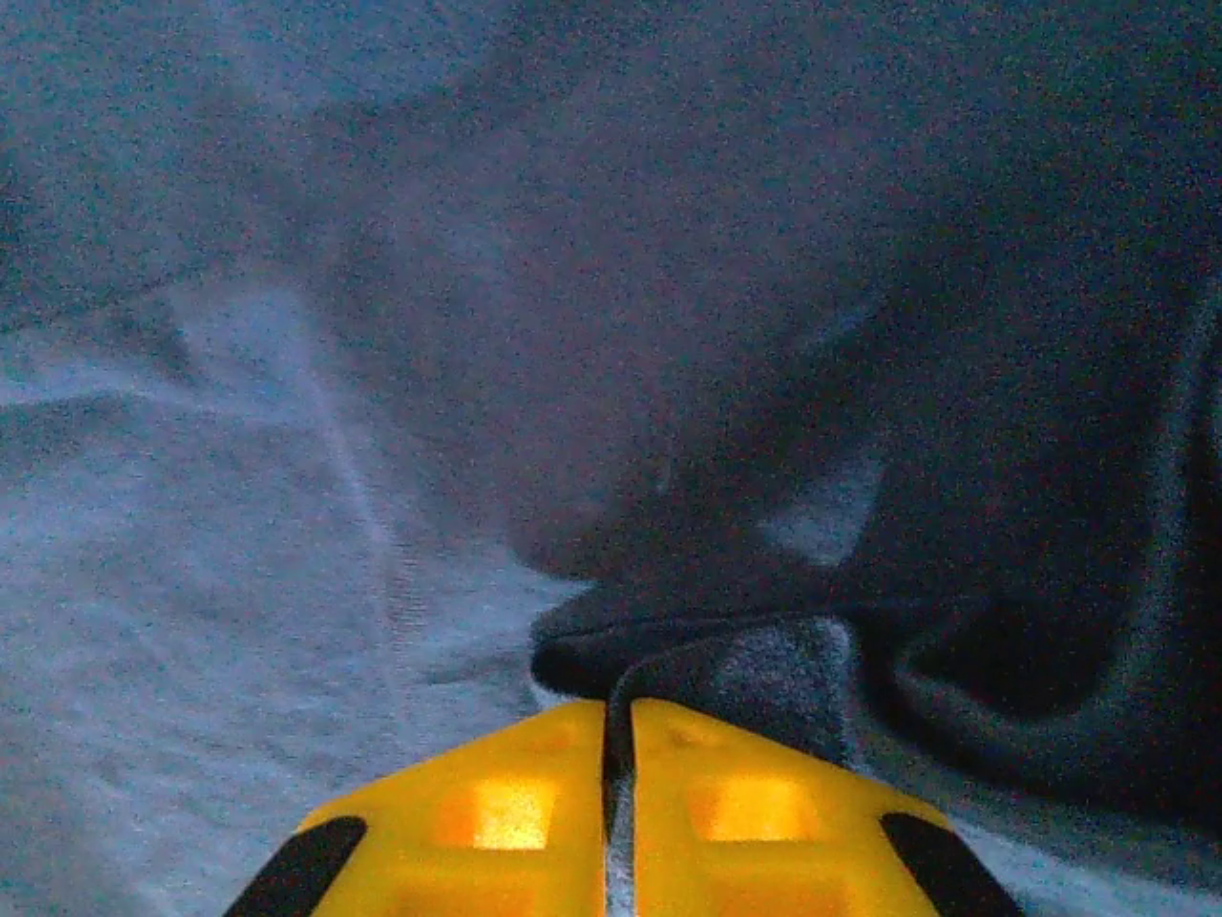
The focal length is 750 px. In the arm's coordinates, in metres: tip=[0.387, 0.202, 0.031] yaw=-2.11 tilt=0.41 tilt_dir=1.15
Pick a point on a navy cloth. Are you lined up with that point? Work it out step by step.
Navy cloth: pixel (766, 675)
Spot straight below the gripper: (649, 681)
Gap right in the image ≈ 0.016 m
Gap up in the image ≈ 0.012 m
Image right, in the arm's axes = (cos(yaw), sin(yaw)) = (cos(-2.11), sin(-2.11)) = (-0.513, -0.858)
Image up, in the arm's axes = (-sin(yaw), cos(yaw)) = (0.858, -0.513)
Move = gap right × image right + gap up × image up = 0.016 × (-0.513, -0.858) + 0.012 × (0.858, -0.513) = (0.002, -0.020) m
New position = tip + move = (0.387, 0.202) + (0.002, -0.020) = (0.389, 0.182) m
Length of the move = √(0.002² + (-0.020)²) = 0.02010 m
Lined up (within 0.02 m)? 0.02010 ≥ 0.02, so no
